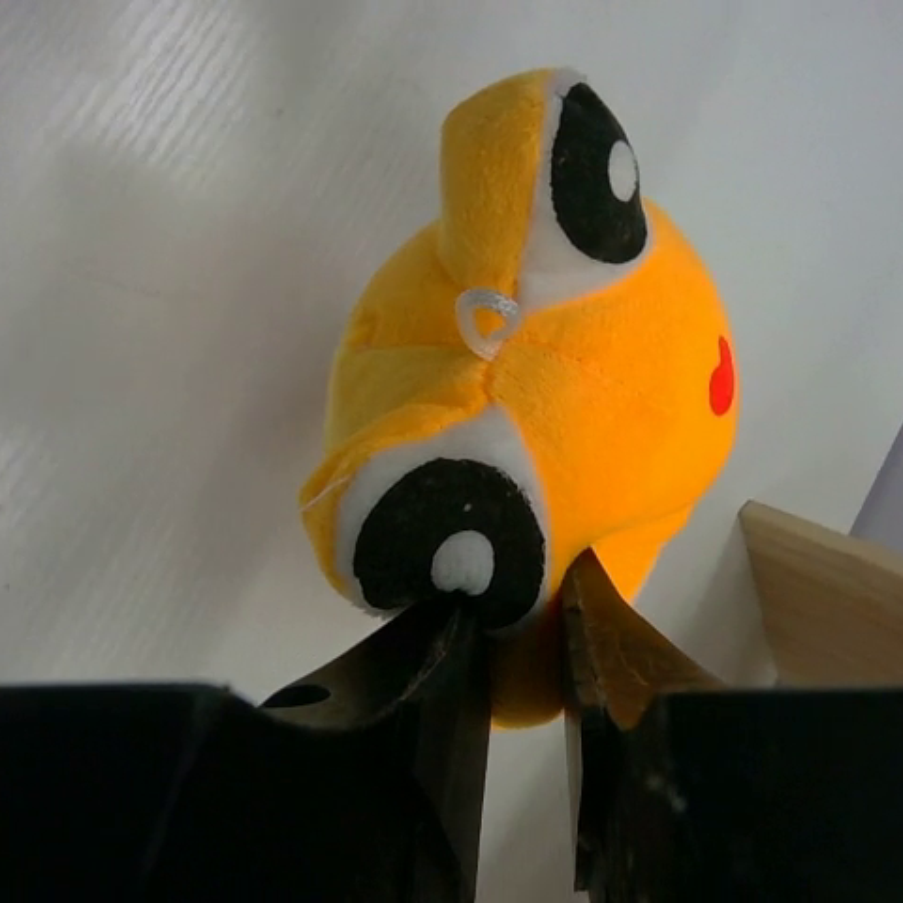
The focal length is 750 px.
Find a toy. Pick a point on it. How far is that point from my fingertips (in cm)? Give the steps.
Where the fingertips would meet: pixel (528, 553), depth ~ 14.9 cm
Toy: pixel (533, 409), depth ~ 11.6 cm
Ahead = object depth - fingertip depth = 11.6 - 14.9 = -3.3 cm
Right of the fingertips ~ 0.2 cm
Down from the fingertips ~ -2.7 cm
Total distance = sqrt(ahead**2 + right**2 + down**2) = sqrt((-3.3)**2 + 0.2**2 + (-2.7)**2) = 4.3 cm
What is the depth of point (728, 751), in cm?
3.2
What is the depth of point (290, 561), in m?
0.30
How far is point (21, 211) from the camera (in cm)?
21.2
